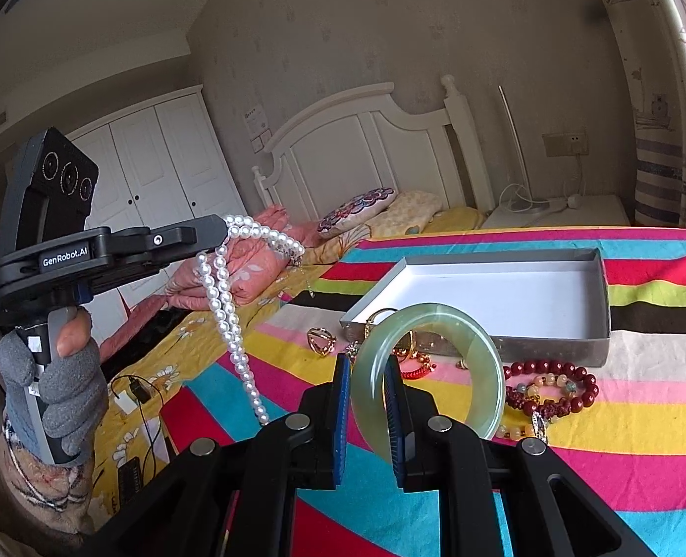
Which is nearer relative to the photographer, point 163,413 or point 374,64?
point 163,413

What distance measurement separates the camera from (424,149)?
3.938 feet

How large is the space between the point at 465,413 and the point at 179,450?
326 millimetres

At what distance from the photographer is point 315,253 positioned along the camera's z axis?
129.3 cm

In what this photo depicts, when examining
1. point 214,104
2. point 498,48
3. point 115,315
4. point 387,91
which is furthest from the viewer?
point 214,104

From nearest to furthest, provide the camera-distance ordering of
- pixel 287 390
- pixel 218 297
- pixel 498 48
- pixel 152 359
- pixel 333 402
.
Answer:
pixel 333 402 → pixel 218 297 → pixel 287 390 → pixel 498 48 → pixel 152 359

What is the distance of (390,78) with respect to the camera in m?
1.147

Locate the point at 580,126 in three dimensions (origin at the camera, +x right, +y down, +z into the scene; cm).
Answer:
(83.8, -56.1, 74.4)

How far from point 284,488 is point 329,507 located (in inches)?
7.04

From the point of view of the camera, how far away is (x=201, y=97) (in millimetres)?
2112

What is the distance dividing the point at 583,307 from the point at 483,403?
22.9 centimetres

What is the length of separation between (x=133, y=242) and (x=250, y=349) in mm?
360

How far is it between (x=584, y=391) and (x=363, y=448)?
0.610ft

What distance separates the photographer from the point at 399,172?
53.01 inches

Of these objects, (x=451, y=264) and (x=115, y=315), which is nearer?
(x=451, y=264)

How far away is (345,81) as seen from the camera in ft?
4.250

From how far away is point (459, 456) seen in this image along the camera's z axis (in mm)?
61

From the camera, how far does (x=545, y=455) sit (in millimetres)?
56

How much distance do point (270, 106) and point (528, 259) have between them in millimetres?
1886

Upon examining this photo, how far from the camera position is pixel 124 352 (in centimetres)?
117.4

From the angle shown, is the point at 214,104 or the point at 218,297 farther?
the point at 214,104

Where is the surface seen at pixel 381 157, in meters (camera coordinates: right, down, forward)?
(0.174, -0.577, 1.362)

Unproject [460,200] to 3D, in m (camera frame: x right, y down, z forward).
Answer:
(0.504, -0.342, 1.219)
